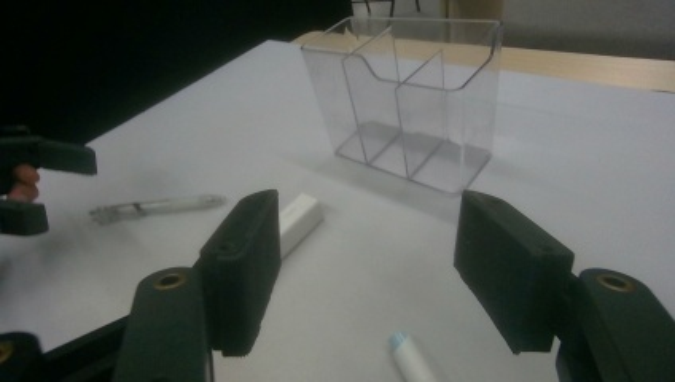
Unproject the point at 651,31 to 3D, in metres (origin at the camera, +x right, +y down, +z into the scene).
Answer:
(1.476, -0.751, 1.617)

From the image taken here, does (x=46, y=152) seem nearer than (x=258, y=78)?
Yes

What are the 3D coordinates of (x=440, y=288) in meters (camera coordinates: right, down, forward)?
(0.061, 0.058, 0.204)

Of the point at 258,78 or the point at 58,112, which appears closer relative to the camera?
the point at 258,78

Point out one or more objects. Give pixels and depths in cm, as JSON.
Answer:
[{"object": "blue-tipped marker", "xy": [413, 360], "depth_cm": 17.1}]

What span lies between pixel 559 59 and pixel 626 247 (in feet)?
0.939

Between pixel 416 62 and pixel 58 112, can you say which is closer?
pixel 416 62

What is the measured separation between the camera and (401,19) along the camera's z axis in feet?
0.836

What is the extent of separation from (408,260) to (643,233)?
0.136 metres

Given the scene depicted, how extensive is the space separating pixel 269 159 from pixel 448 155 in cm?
18.0

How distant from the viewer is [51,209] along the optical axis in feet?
1.213

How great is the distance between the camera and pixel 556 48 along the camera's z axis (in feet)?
5.505

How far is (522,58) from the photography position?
415 millimetres

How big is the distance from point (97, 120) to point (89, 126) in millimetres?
23

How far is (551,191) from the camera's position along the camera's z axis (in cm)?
23.7

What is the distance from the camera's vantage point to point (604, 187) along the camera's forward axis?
0.229 metres

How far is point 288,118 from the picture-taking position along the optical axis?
396 mm

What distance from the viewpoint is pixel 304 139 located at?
0.357m
